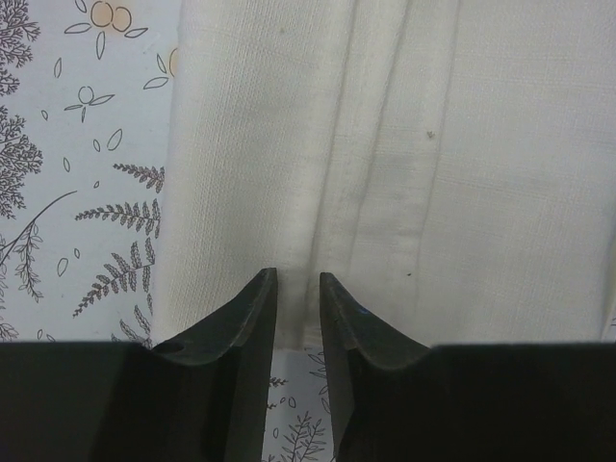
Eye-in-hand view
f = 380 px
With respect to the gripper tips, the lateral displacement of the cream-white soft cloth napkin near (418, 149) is 0.04m to the right.
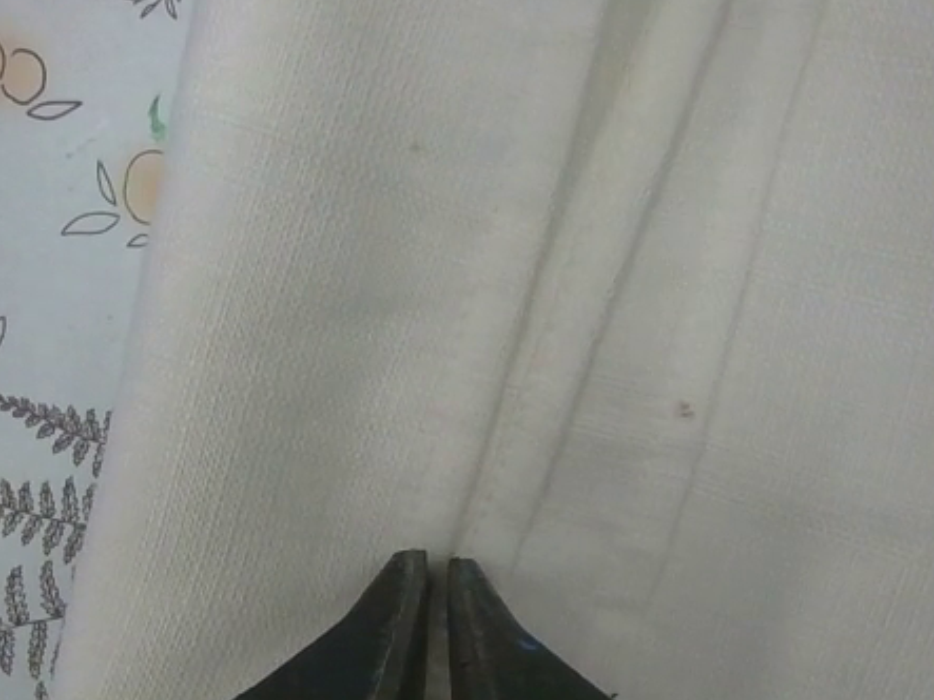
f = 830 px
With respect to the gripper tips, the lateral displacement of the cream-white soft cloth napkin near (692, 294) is 0.04m to the right.
